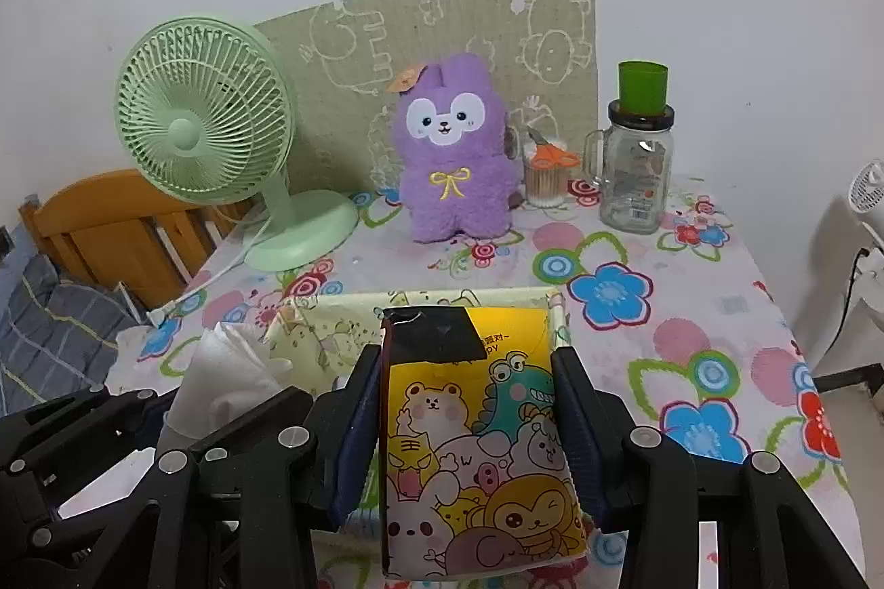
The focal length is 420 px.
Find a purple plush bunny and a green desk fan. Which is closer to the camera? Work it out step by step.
Purple plush bunny: at (458, 180), depth ~ 44.8 cm
Green desk fan: at (202, 104), depth ~ 31.4 cm
Comparison: 31.4 < 44.8
Answer: green desk fan
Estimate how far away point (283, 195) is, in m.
0.500
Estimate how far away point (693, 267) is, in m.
0.394
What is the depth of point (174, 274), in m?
0.773
